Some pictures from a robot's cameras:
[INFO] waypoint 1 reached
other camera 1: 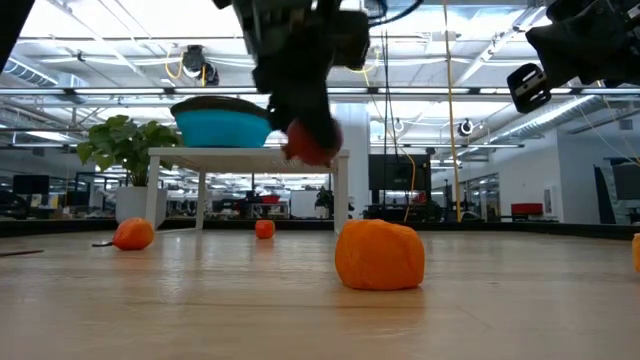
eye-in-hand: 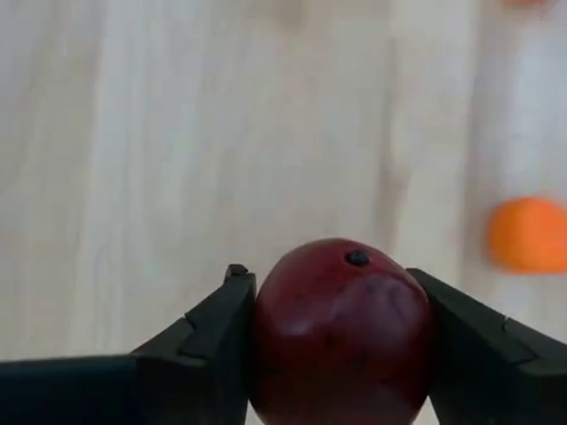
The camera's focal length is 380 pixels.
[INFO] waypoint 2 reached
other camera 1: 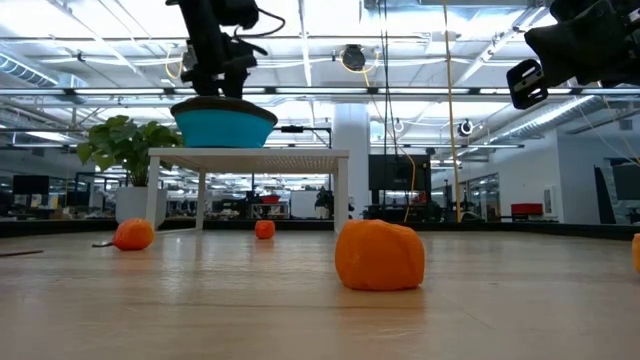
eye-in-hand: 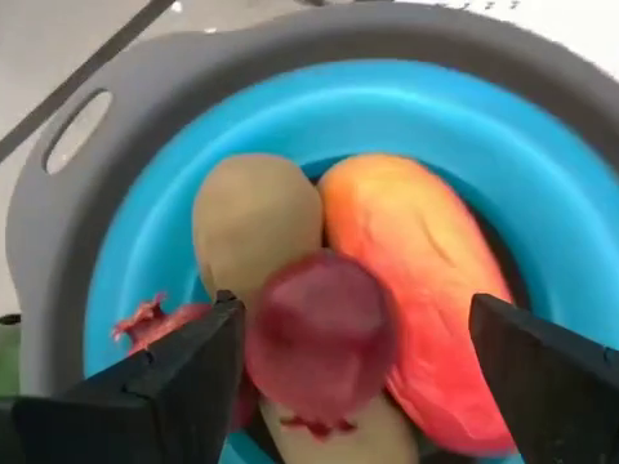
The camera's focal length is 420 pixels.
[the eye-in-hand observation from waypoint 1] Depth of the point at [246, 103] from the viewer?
18.3cm

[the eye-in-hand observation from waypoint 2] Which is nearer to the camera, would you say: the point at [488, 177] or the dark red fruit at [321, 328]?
the dark red fruit at [321, 328]

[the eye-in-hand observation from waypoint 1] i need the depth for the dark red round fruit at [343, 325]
7.2cm

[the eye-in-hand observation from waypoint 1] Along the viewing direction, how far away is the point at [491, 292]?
19.5cm

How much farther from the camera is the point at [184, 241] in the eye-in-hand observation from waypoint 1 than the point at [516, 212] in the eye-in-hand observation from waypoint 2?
2.7cm

